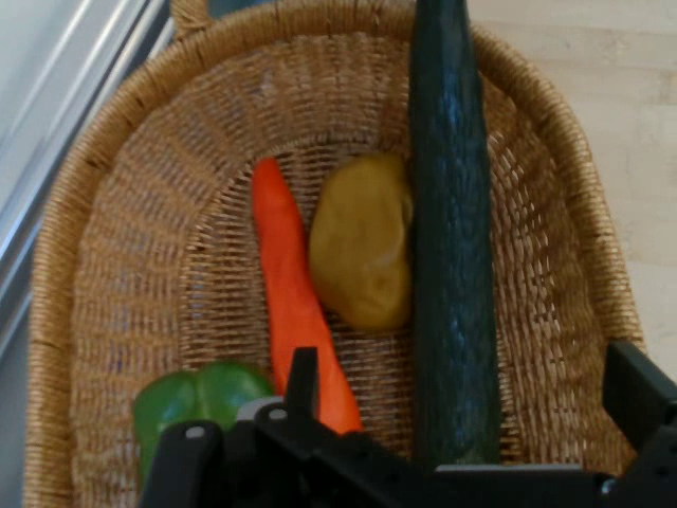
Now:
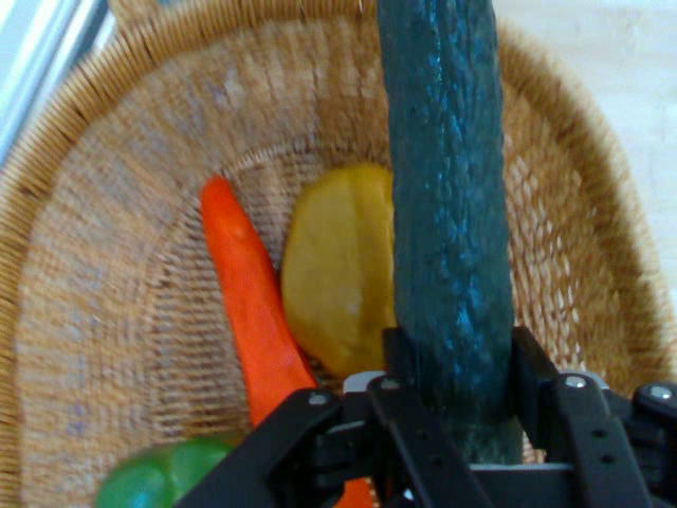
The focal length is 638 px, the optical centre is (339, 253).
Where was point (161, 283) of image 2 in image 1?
[196, 248]
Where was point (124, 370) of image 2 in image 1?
[160, 320]
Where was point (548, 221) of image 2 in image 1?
[531, 202]
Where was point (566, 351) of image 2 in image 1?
[543, 311]
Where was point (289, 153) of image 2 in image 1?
[312, 144]
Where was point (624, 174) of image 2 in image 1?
[587, 157]
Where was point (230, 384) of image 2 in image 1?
[251, 334]
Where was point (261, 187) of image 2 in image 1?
[287, 172]
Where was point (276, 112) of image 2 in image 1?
[303, 110]
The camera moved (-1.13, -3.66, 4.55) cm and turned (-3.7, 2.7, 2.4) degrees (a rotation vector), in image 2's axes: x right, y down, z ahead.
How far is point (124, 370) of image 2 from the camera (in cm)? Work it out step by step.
In image 1: (160, 320)
Lens distortion: small
Without the rotation = (160, 320) rotated by (3.7, -2.7, -2.4) degrees = (130, 287)
Disparity in y = 287 - 370 = -83 px
Pixels from centre = 287 - 253 = 34 px
Depth = (focal length · move down - pixels from centre · move ahead) / disparity = (638 · (-3.66) - 34 · 4.55) / (-83) = (-2335.08 - 154.7) / (-83) = -2489.78 / (-83) = 30.0 cm
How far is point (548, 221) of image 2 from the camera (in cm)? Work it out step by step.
In image 1: (531, 202)
Lens distortion: small
Without the rotation = (531, 202) rotated by (3.7, -2.7, -2.4) degrees = (497, 154)
Disparity in y = 154 - 221 = -67 px
Pixels from centre = 154 - 253 = -99 px
Depth = (focal length · move down - pixels from centre · move ahead) / disparity = (638 · (-3.66) - (-99) · 4.55) / (-67) = (-2335.08 - (-450.45)) / (-67) = -1884.63 / (-67) = 28.1 cm
